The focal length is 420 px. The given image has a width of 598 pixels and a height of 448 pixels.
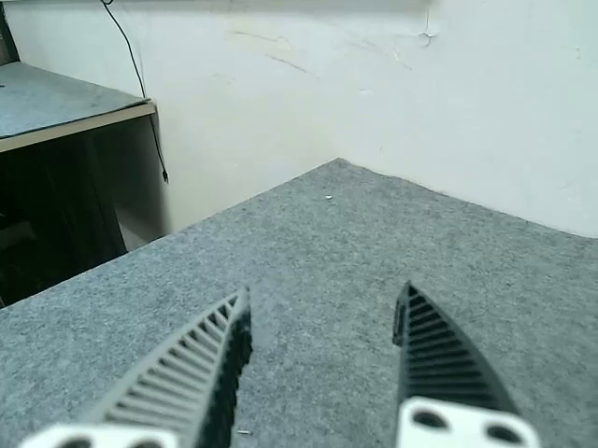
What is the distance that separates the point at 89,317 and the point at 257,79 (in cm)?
45.5

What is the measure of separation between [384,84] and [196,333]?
0.484 m

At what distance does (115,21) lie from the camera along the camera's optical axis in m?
0.923

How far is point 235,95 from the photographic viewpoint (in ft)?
2.416

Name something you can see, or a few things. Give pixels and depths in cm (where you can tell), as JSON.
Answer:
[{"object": "scuffed white wall", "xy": [374, 93], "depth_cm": 54.1}, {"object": "thin black cable", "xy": [135, 65]}, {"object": "dark desk", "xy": [65, 104], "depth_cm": 97.8}]

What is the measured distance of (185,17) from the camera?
29.32 inches

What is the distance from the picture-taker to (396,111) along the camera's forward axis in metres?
0.529

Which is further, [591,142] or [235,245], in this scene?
[235,245]

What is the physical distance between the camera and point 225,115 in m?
0.778

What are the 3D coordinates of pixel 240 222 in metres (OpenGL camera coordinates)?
(-0.071, 0.003, -0.520)

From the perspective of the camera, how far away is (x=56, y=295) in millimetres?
410

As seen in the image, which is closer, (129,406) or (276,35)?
(129,406)

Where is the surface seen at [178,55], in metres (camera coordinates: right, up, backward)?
(-0.226, 0.323, -0.804)

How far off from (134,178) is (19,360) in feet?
3.098

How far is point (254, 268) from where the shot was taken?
43.2cm

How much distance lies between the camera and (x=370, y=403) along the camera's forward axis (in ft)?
0.922

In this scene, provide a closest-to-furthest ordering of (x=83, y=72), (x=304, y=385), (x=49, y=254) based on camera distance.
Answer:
(x=304, y=385) < (x=83, y=72) < (x=49, y=254)

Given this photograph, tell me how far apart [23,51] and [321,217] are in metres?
1.497
